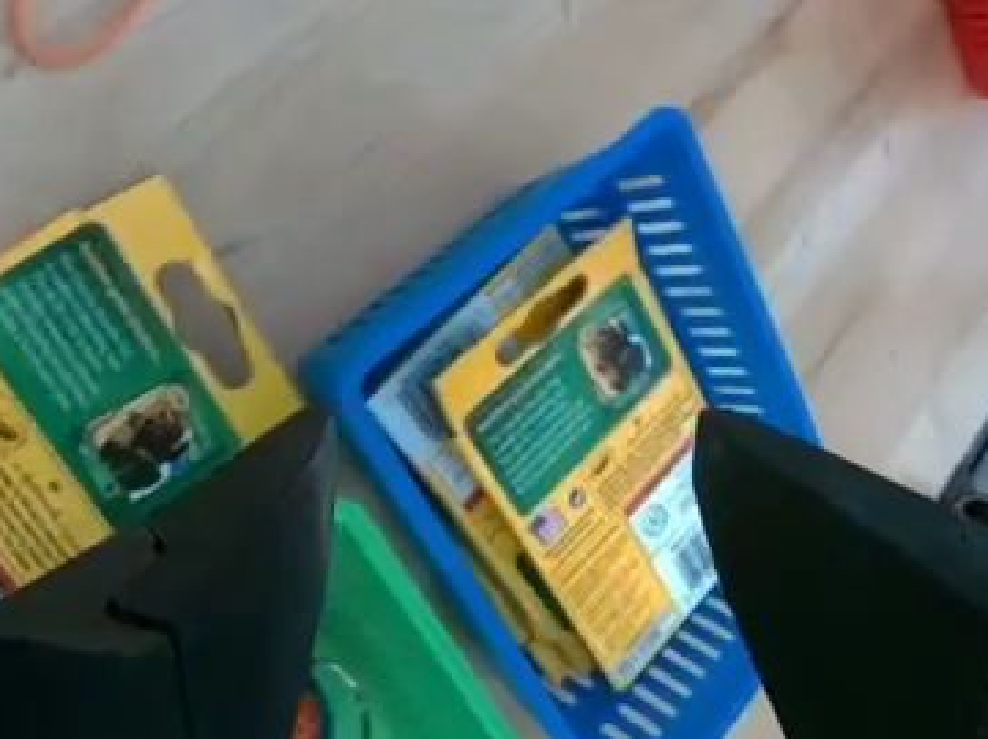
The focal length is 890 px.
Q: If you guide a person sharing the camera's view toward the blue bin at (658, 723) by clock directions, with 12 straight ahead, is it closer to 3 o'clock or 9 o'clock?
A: 3 o'clock
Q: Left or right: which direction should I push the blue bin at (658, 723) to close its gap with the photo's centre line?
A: Left
